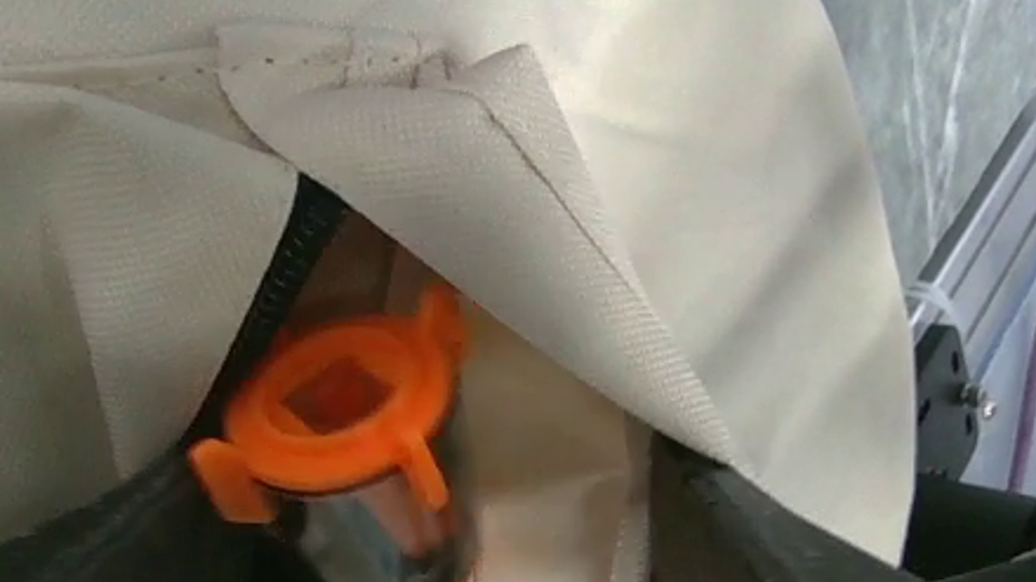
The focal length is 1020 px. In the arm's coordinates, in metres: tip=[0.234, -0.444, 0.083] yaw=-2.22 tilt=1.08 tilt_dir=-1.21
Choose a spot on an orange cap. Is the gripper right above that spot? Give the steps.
Orange cap: pixel (347, 441)
Going straight down, the gripper lands at: (447, 448)
Gap right in the image: about -0.029 m
Gap up in the image: about 0.005 m
Image right, in the arm's axes = (cos(yaw), sin(yaw)) = (cos(-2.22), sin(-2.22)) = (-0.605, -0.797)
Image up, in the arm's axes = (-sin(yaw), cos(yaw)) = (0.797, -0.605)
Move = gap right * image right + gap up * image up = -0.029 * (-0.605, -0.797) + 0.005 * (0.797, -0.605) = (0.022, 0.020) m
New position = tip + move = (0.234, -0.444) + (0.022, 0.020) = (0.256, -0.424) m
Length of the move = sqrt(0.022^2 + 0.020^2) = 0.030 m
Lined up (within 0.02 m)? 0.030 >= 0.02, so no
